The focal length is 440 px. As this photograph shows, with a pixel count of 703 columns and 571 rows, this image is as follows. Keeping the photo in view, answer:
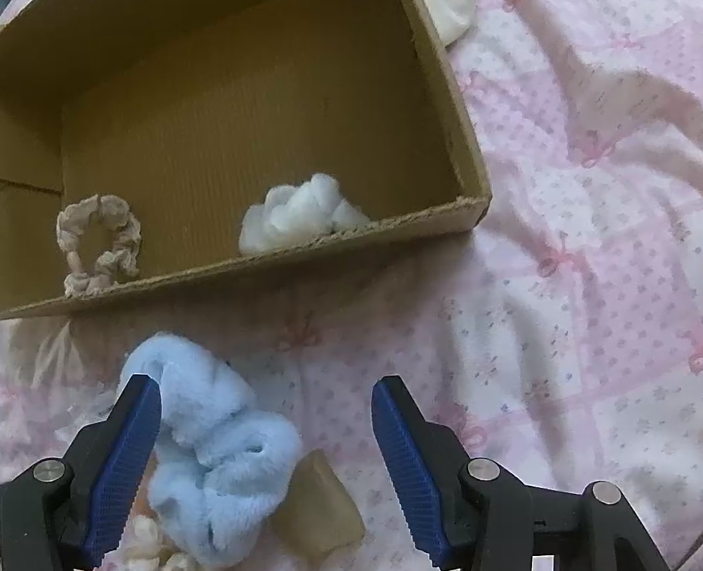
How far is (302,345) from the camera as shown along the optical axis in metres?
0.21

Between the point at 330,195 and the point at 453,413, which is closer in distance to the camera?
the point at 453,413

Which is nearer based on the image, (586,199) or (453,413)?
(453,413)

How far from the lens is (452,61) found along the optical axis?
0.825 feet

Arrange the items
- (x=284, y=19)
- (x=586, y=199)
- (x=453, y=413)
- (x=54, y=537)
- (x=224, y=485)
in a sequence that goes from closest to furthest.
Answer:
(x=54, y=537) < (x=224, y=485) < (x=453, y=413) < (x=586, y=199) < (x=284, y=19)

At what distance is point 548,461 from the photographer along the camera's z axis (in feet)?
0.51

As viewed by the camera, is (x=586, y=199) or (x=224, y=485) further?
(x=586, y=199)

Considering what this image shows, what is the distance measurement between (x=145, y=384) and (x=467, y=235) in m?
0.16

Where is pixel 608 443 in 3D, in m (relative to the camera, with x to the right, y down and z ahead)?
(0.109, 0.064, 0.152)

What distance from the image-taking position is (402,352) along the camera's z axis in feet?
0.64

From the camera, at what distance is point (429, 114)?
21.7cm

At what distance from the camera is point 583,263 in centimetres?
18.0

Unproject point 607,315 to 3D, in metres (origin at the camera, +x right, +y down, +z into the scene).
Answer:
(0.113, 0.014, 0.169)

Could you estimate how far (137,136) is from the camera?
0.27m

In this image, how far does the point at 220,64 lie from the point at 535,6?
21.9cm

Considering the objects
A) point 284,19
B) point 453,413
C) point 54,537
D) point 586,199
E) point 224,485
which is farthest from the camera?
point 284,19

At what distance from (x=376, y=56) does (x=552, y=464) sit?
221 millimetres

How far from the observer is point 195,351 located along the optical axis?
15.7 centimetres

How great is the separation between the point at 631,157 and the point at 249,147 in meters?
0.22

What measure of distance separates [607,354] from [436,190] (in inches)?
4.48

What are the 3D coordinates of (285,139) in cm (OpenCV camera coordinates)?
(-3.6, -8.3, 23.9)

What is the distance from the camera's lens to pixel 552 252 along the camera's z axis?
7.28 inches

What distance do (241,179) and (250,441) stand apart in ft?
0.51
